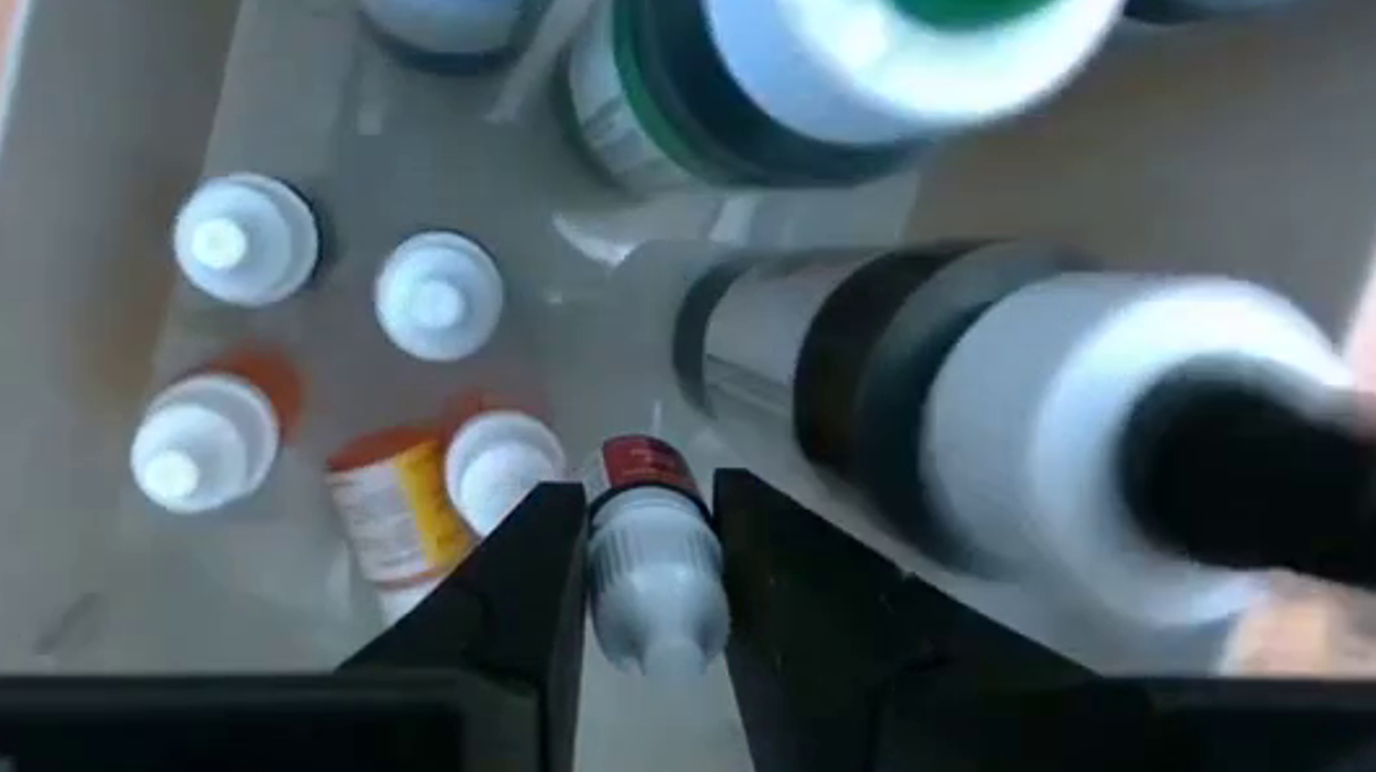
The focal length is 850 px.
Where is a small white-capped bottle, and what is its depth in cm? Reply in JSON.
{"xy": [245, 224], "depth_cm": 10.4}
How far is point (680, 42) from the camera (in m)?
0.070
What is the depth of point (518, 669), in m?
0.060
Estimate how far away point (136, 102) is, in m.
0.115
